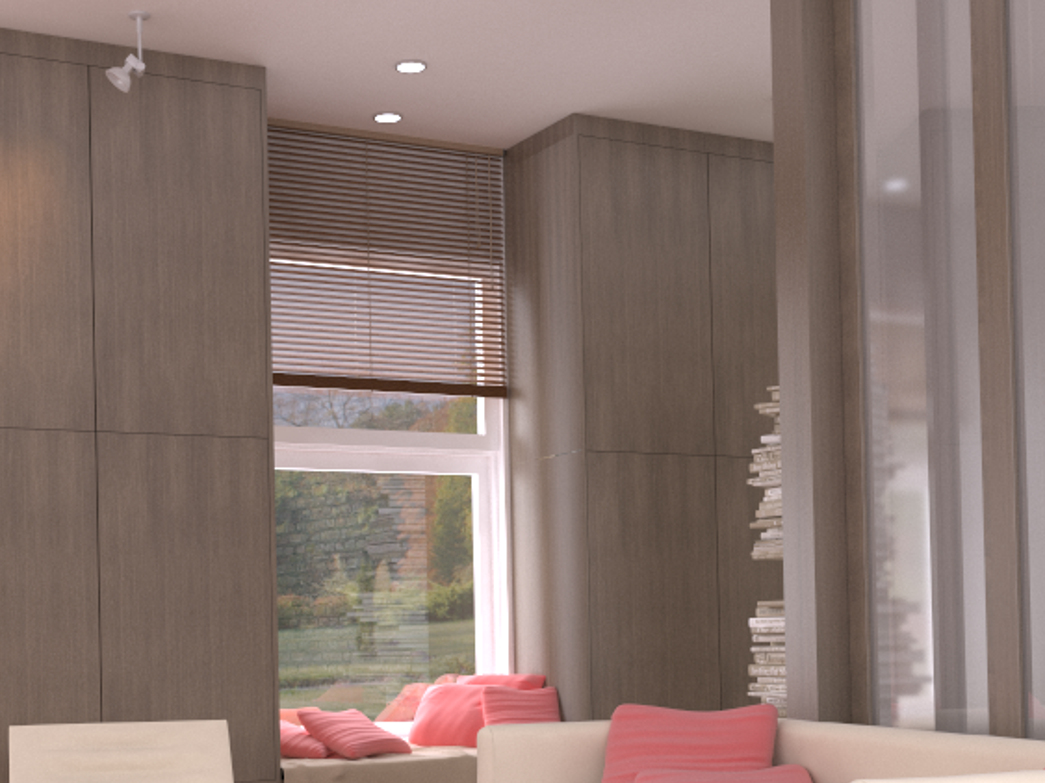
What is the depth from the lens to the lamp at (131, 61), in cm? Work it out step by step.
Opposite edges: (149, 13), (118, 90)
Actual span parallel to the image plane ≈ 29.1 cm
Span in the image = √((149 - 118)² + (90 - 13)²) = 83 px
Focal length ≈ 1650 px
Distance from the camera = focal length · actual span / span in the image = 1650 · 29.1 / 83 = 578.5 cm
